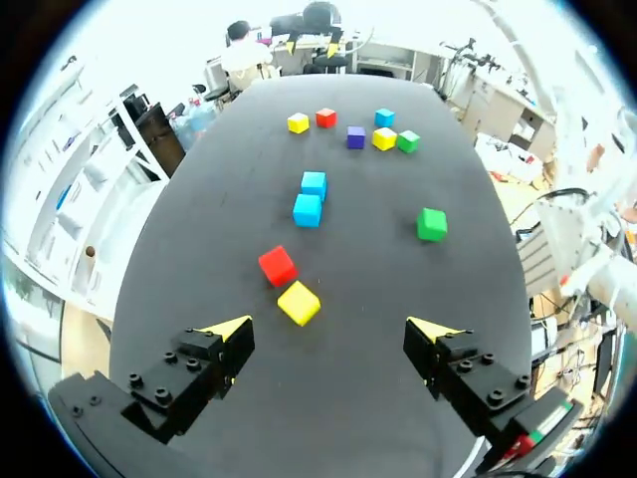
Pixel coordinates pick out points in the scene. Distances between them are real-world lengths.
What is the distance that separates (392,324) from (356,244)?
0.353 feet

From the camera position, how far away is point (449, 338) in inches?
2.81

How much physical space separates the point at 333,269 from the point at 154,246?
12.19 inches

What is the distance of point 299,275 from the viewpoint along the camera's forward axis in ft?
0.810

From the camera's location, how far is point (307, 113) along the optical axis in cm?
43.3

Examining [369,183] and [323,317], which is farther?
[369,183]

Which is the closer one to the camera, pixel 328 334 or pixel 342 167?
pixel 328 334

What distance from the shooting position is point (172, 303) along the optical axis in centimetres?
22.8

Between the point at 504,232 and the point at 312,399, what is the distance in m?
0.378

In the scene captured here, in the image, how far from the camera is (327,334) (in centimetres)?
21.4

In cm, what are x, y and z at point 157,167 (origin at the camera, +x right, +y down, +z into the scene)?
(-133.2, -59.1, 115.3)

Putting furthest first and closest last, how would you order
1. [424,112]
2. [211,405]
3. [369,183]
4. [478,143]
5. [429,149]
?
[478,143]
[424,112]
[429,149]
[369,183]
[211,405]

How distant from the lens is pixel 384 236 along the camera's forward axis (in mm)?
269

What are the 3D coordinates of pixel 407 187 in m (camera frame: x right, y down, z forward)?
(0.126, -0.089, 0.308)

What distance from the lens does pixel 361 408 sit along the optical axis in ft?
0.560

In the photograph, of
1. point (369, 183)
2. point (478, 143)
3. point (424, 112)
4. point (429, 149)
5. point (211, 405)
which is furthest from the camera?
point (478, 143)

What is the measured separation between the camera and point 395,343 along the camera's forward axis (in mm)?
205

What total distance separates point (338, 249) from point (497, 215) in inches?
11.54

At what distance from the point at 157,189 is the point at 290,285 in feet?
5.629

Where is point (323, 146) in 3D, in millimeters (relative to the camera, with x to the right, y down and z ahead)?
(-8, -179, 360)

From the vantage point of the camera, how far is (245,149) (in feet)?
1.215

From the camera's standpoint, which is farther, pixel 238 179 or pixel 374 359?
pixel 238 179

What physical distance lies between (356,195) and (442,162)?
0.201 meters
